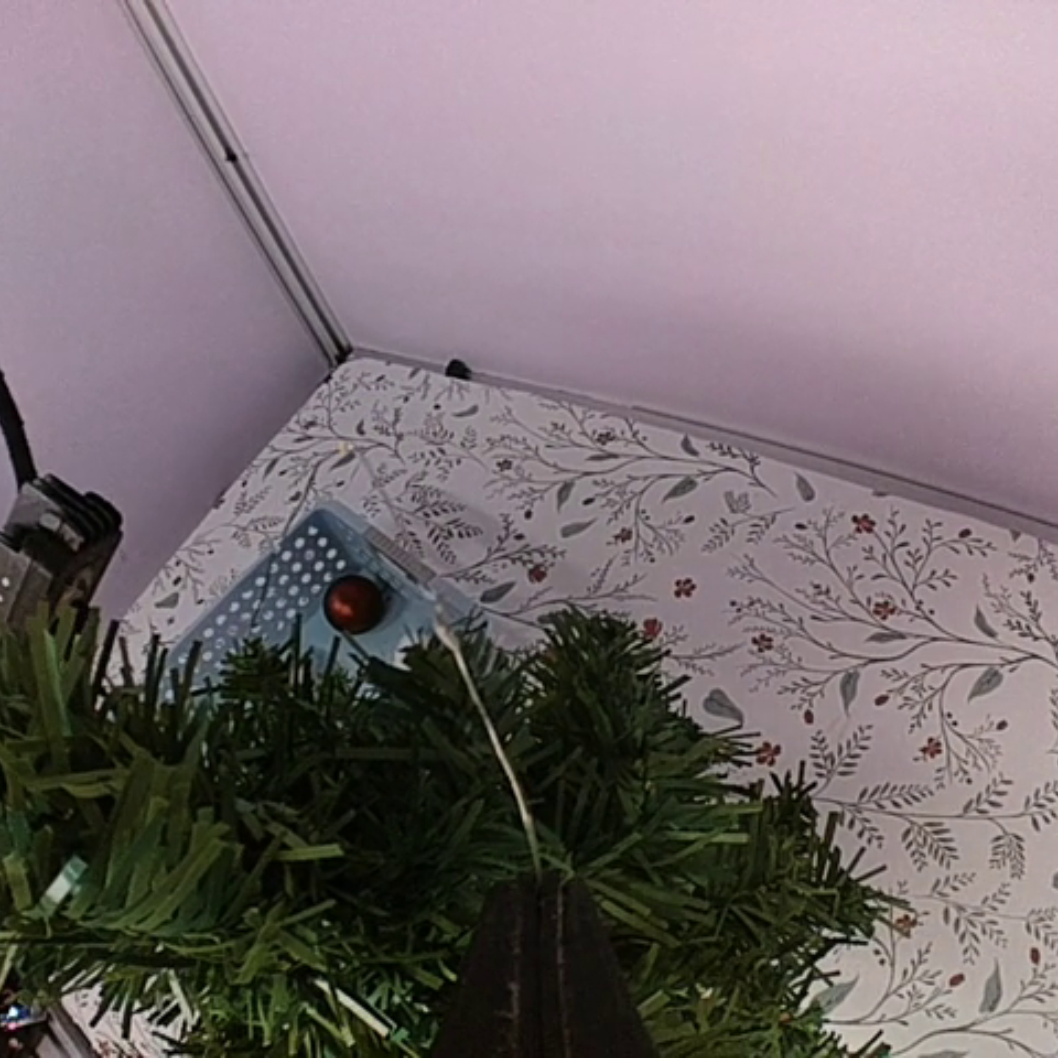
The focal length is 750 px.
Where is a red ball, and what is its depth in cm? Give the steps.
Pixel: (353, 605)
Edges: (325, 605), (384, 605)
Span in the image = 384 - 325 = 59 px
True span ≈ 4.8 cm
Depth = focal length * true span / span in the image = 750 * 4.8 / 59 = 61.0 cm
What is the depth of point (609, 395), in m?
0.70
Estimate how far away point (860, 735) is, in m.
0.43
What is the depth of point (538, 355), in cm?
71.6
